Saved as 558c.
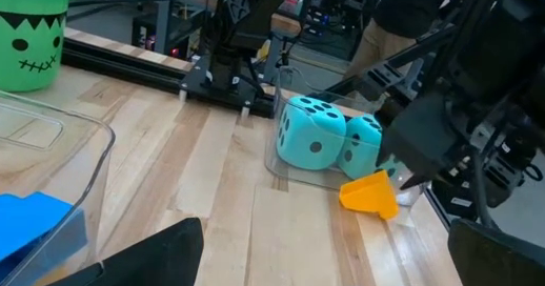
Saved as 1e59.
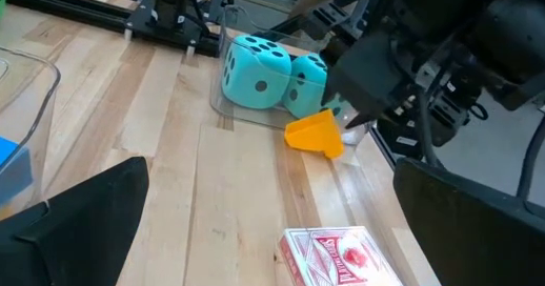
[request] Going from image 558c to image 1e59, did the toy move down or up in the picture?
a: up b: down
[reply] a: up
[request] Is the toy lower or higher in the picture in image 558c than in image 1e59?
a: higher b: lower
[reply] b: lower
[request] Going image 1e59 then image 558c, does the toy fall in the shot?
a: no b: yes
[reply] b: yes
